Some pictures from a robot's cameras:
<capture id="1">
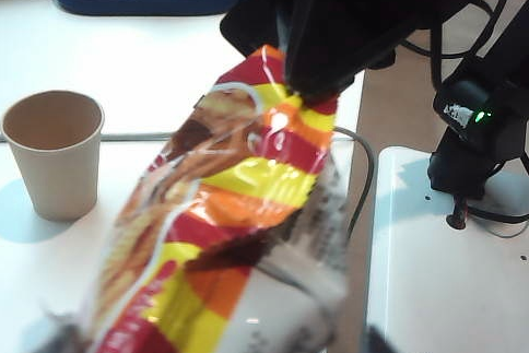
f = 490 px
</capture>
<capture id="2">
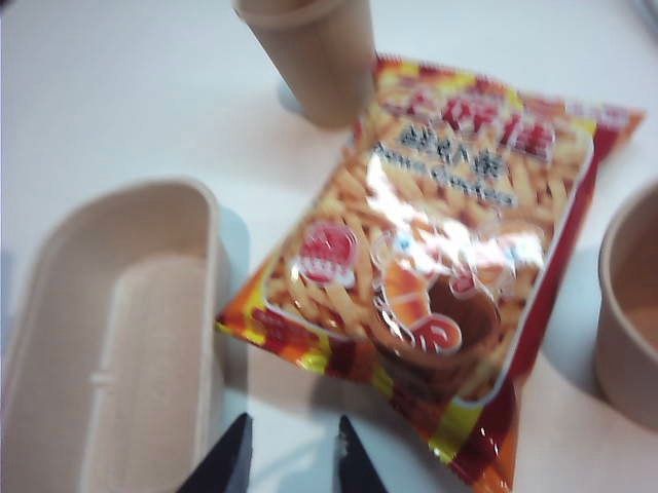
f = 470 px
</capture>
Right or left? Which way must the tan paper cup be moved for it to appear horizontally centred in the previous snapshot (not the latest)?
right

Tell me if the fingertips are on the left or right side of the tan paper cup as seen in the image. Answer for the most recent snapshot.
left

